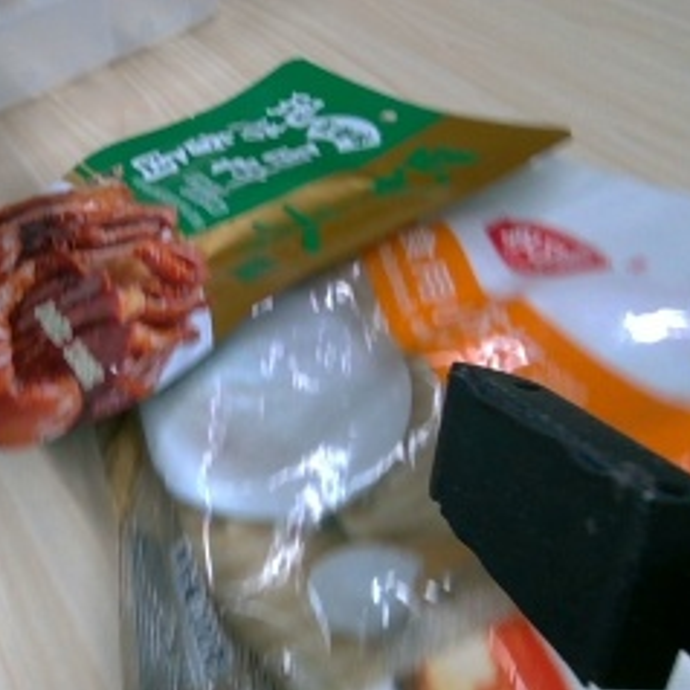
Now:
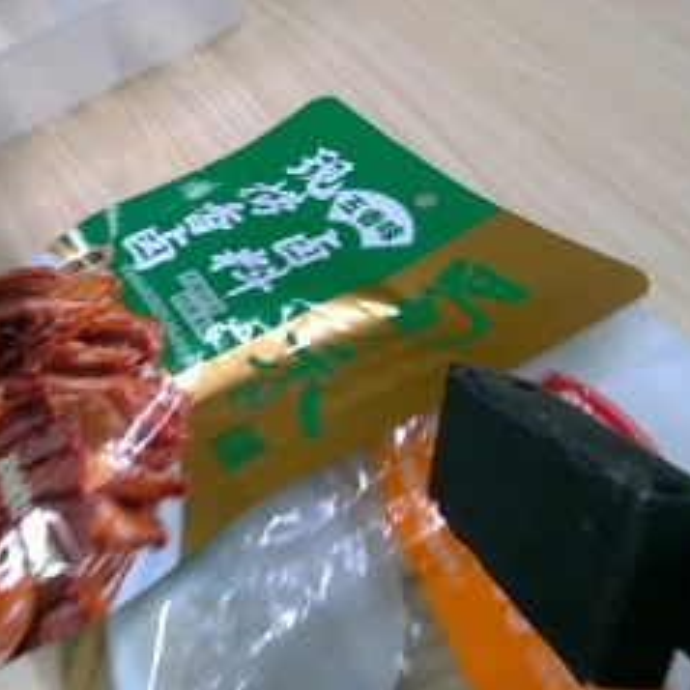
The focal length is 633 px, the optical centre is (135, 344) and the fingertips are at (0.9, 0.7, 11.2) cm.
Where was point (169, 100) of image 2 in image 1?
[160, 71]
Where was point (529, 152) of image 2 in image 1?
[464, 95]
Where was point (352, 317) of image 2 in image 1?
[336, 192]
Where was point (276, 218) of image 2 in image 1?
[263, 141]
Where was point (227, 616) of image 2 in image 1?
[258, 388]
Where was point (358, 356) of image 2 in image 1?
[345, 211]
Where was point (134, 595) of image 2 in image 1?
[175, 379]
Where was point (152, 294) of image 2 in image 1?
[163, 192]
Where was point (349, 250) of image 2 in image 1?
[328, 155]
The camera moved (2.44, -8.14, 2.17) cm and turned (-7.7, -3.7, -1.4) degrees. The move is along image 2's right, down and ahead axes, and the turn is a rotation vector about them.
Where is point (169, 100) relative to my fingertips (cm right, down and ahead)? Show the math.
In image 1: (160, 71)
Lens distortion: small
Without the rotation = (160, 71) rotated by (7.7, 3.7, 1.4) degrees = (213, -37)
Parallax in y = -37 - 100 = -137 px
Pixels from centre = -37 - 344 = -381 px
Depth = (focal length * move down - pixels from centre * move ahead) / parallax = (633 * (-8.14) - (-381) * 2.17) / (-137) = (-5152.62 - (-826.77)) / (-137) = -4325.85 / (-137) = 31.6 cm
Right of the camera ≈ 1.7 cm
Down from the camera ≈ -12.3 cm
Offset = (right, down, depth) - fingertips = (1.7, -12.3, 31.6) - (0.9, 0.7, 11.2) = (0.8, -13.0, 20.4) cm
Between the fingers? no
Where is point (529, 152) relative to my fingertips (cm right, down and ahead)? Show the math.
In image 1: (464, 95)
Lens distortion: small
Without the rotation = (464, 95) rotated by (7.7, 3.7, 1.4) degrees = (550, -12)
Parallax in y = -12 - 152 = -164 px
Pixels from centre = -12 - 344 = -356 px
Depth = (focal length * move down - pixels from centre * move ahead) / parallax = (633 * (-8.14) - (-356) * 2.17) / (-164) = (-5152.62 - (-772.52)) / (-164) = -4380.1 / (-164) = 26.7 cm
Right of the camera ≈ 16.8 cm
Down from the camera ≈ -8.2 cm
Offset = (right, down, depth) - fingertips = (16.8, -8.2, 26.7) - (0.9, 0.7, 11.2) = (15.9, -8.9, 15.5) cm
Between the fingers? no
